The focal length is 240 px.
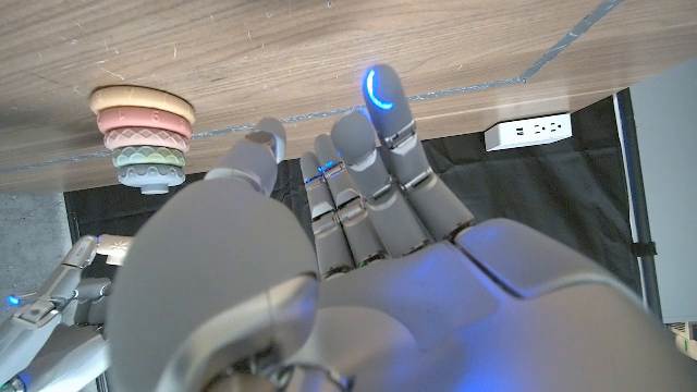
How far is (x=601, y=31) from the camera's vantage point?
23.7 centimetres

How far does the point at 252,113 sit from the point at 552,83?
42.5 centimetres

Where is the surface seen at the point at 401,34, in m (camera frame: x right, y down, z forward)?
(0.051, -0.135, 0.211)

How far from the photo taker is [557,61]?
0.28 m

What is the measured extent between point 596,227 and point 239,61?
2.445 ft

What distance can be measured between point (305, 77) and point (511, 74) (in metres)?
0.26

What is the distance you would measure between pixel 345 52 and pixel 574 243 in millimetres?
643

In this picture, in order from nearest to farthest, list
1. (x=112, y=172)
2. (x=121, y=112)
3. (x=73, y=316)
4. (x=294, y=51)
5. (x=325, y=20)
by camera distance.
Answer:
(x=325, y=20)
(x=294, y=51)
(x=121, y=112)
(x=73, y=316)
(x=112, y=172)

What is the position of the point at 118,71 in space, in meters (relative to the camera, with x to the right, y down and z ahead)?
(-0.202, -0.108, 0.217)

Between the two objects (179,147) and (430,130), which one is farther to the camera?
(430,130)

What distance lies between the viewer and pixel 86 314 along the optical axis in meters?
0.27

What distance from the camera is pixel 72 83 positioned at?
0.738 ft

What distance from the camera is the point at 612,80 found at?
0.35 meters

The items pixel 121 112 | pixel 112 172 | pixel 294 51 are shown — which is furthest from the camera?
pixel 112 172

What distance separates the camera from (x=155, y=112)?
25.1cm

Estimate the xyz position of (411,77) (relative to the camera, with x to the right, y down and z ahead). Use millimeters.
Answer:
(80, -134, 285)

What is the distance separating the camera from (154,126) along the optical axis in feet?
0.83

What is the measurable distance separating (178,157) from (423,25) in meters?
0.28

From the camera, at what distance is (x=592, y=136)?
53.0cm

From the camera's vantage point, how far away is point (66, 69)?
207 millimetres

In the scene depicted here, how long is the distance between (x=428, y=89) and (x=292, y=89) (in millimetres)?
178

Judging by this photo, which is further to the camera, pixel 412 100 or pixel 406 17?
pixel 412 100
